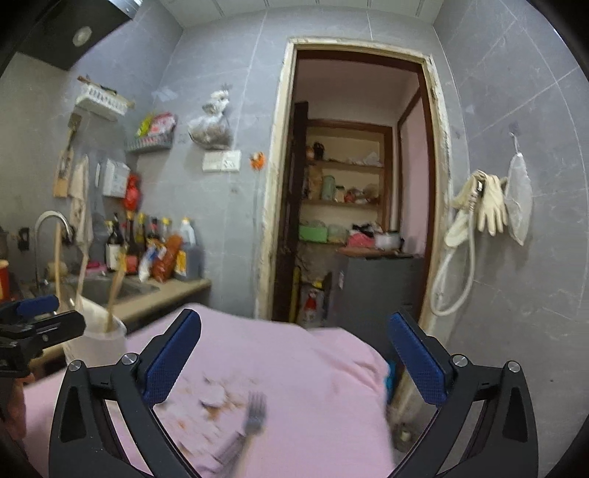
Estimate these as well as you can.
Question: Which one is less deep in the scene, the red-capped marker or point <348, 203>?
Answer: Red-capped marker not visible.

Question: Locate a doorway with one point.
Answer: <353, 206>

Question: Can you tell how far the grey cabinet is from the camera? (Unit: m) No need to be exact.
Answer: About 1.2 metres.

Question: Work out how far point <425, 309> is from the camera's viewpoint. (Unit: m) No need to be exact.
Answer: About 0.8 metres.

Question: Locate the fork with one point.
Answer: <254, 416>

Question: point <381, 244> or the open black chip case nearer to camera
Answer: Not in this picture.

